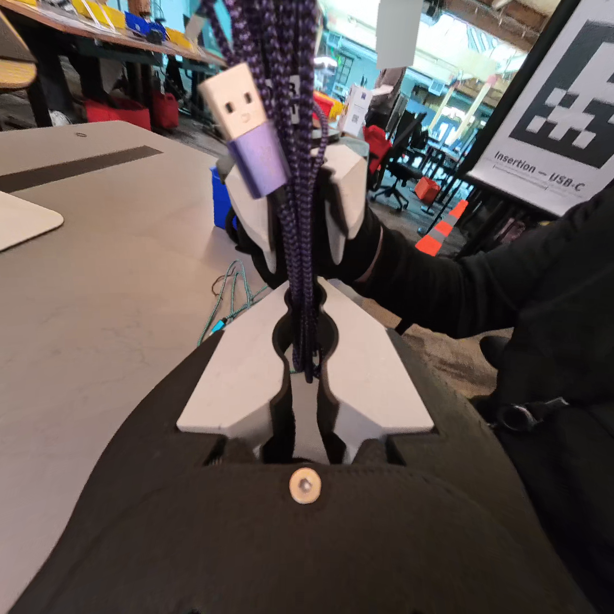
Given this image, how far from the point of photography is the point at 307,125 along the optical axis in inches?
3.14

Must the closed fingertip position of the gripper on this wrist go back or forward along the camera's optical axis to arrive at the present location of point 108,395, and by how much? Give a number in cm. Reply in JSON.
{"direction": "forward", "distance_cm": 8.4}

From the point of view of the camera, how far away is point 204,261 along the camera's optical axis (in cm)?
41.3

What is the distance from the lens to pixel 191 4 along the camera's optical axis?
3.868m

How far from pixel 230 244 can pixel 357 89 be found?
1.612 m

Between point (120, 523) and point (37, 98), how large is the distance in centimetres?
287.6

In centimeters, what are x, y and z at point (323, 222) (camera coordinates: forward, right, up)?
(17.1, 1.1, 5.6)

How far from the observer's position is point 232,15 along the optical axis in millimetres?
68

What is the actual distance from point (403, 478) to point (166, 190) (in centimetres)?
64.2

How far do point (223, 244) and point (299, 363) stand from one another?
1.270ft

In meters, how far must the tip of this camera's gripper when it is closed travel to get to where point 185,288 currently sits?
0.268

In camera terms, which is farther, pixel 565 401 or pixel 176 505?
pixel 565 401

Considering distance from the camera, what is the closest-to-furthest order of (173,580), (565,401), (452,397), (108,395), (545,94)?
1. (173,580)
2. (452,397)
3. (108,395)
4. (565,401)
5. (545,94)

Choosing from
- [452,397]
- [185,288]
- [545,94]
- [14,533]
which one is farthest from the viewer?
[545,94]

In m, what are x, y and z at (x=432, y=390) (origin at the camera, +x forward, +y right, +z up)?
(0.072, 0.035, -0.023)

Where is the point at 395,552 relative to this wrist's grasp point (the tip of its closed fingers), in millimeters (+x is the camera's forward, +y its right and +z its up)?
(-110, 14, -55)

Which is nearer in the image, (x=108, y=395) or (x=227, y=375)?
(x=227, y=375)

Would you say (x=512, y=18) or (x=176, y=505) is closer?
(x=176, y=505)

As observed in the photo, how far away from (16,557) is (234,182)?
0.847 feet

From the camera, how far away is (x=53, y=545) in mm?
165

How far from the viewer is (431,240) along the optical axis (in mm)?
1726

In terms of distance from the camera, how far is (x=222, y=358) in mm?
82

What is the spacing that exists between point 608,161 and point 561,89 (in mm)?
139

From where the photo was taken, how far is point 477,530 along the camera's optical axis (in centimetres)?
4.3

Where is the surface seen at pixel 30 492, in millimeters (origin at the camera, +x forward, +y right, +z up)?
(178, -191, -128)

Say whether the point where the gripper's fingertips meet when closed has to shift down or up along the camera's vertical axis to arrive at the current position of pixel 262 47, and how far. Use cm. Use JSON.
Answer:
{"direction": "up", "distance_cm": 5.7}

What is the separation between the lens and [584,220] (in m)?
0.305
